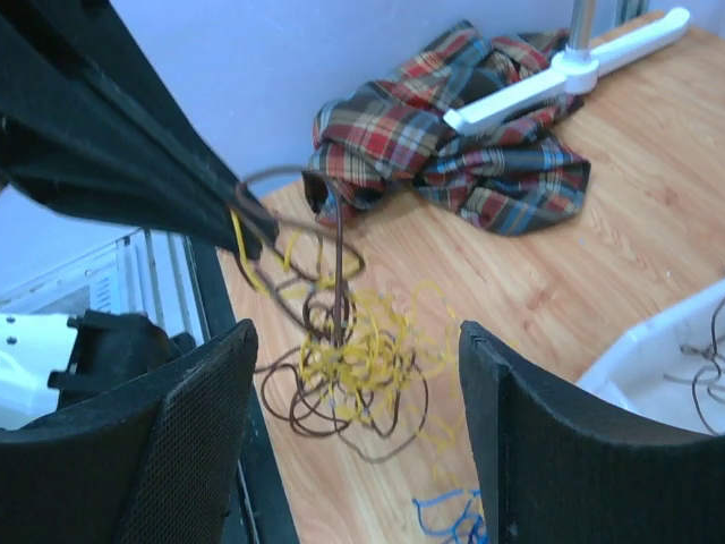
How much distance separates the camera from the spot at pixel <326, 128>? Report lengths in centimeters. Roughly 53.0 cm.
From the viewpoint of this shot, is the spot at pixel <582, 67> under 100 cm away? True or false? True.
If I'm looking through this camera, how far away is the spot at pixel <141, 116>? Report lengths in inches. 5.4 in.
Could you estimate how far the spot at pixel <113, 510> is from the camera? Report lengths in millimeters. Depth: 69 mm.
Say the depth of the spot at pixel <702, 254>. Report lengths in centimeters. Roughly 44.1 cm from the viewpoint.
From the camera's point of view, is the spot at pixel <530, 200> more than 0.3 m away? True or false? True.
